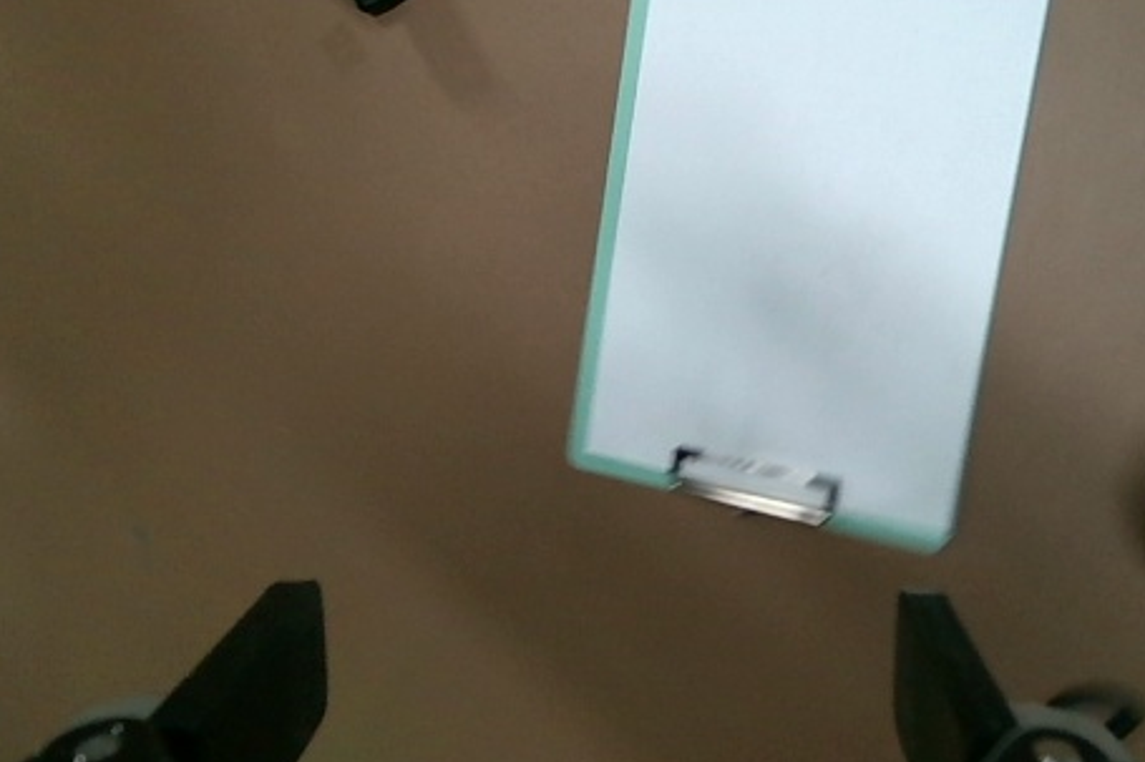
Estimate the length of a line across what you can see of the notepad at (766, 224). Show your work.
Real span ≈ 22.1 cm
Opposite edges: (605, 198), (999, 263)
Span in the image = √((999 − 605)² + (263 − 198)²) = 399 px
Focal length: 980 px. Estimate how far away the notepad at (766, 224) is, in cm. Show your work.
Distance from the camera = focal length × real span / span in the image = 980 × 22.1 / 399 = 54.3 cm
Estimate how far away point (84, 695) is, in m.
0.692
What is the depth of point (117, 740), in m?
0.108
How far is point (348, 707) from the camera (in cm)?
63.6
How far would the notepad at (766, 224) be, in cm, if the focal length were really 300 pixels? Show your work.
Distance from the camera = focal length × real span / span in the image = 300 × 22.1 / 399 = 16.6 cm
